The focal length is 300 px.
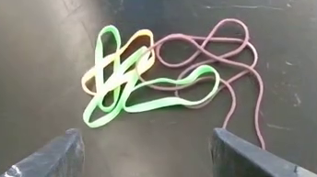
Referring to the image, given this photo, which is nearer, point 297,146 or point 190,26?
point 297,146

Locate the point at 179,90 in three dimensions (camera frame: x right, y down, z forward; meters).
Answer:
(0.015, 0.002, 0.236)

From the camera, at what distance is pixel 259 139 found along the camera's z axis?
210 millimetres

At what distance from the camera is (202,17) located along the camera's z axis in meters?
0.26

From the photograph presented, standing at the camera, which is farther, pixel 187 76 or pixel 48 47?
pixel 48 47

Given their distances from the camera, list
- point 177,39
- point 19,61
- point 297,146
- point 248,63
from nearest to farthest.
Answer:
1. point 297,146
2. point 248,63
3. point 177,39
4. point 19,61

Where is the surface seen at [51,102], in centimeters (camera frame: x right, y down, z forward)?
(-9.3, 1.2, 25.3)

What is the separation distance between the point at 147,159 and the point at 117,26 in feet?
0.42

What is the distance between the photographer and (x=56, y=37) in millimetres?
284

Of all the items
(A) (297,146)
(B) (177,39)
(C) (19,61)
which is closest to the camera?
(A) (297,146)

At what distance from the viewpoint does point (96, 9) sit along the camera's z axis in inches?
11.41

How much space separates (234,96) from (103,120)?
99 millimetres

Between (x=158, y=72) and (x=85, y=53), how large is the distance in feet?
0.24

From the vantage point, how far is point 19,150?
9.40 inches

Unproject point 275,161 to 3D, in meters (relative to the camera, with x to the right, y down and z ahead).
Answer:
(0.030, 0.019, 0.082)

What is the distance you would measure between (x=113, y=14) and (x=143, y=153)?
0.450ft

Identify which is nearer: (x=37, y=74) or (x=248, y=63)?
(x=248, y=63)

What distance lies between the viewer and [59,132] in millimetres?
239

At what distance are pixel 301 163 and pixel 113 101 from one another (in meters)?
0.14

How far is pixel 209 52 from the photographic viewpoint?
246mm

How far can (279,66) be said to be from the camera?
23.1 cm

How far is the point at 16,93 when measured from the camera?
0.867ft

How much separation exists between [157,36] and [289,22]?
10.4cm
